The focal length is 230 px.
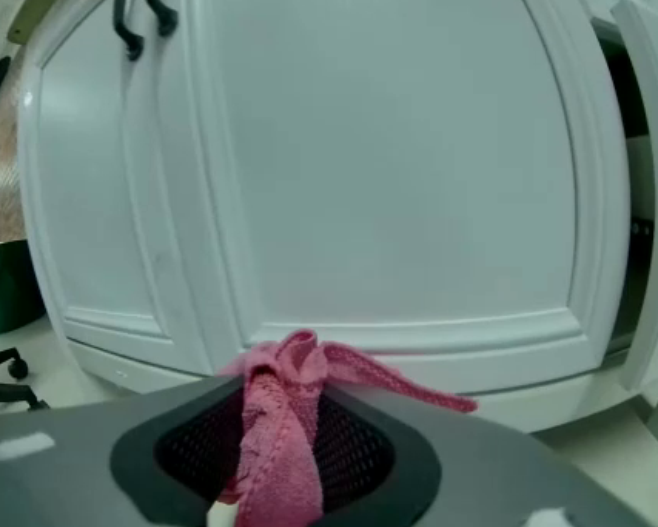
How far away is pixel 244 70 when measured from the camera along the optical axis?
4.01 inches

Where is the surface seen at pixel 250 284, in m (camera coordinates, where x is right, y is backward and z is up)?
(-0.046, -0.132, -0.013)

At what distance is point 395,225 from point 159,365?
0.742ft

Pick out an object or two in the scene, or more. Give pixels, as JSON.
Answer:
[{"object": "small pink terry cloth", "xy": [281, 483]}]

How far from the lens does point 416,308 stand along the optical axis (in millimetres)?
125

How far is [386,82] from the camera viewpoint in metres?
0.098

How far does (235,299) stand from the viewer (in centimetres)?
13.3

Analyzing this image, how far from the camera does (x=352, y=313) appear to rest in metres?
0.131

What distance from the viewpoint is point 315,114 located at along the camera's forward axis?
106mm

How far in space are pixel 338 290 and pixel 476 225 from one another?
7.8 centimetres

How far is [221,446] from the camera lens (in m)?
0.070

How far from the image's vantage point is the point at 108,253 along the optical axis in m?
0.149

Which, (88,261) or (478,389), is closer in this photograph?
(478,389)

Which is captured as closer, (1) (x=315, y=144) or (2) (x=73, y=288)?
(1) (x=315, y=144)

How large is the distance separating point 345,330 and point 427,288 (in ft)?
0.162

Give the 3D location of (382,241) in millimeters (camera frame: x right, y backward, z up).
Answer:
(27, -119, 11)

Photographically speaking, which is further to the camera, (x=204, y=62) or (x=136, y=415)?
(x=204, y=62)
